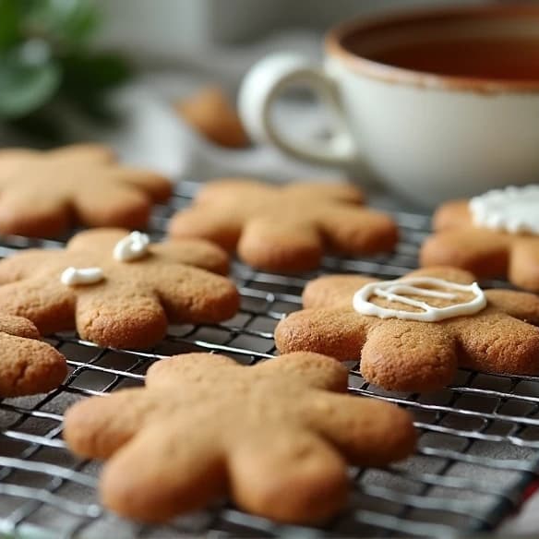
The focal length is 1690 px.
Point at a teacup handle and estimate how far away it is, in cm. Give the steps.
Pixel: (272, 89)
Edge pixels: (251, 68), (353, 161)
Size in the image = sqrt((353 - 251)^2 + (161 - 68)^2) = 138 px
Physical size: about 4.2 cm
Depth = focal length * physical size / size in the image = 1690 * 4.2 / 138 = 51.4 cm
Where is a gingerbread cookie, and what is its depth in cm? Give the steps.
Pixel: (237, 437)
Edge pixels: (67, 444), (413, 429)
Size in the image = sqrt((413 - 67)^2 + (444 - 429)^2) = 346 px
Physical size: about 7.3 cm
Depth = focal length * physical size / size in the image = 1690 * 7.3 / 346 = 35.7 cm
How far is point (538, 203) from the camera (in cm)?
46.1
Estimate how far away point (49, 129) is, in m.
0.580
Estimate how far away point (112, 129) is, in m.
0.581
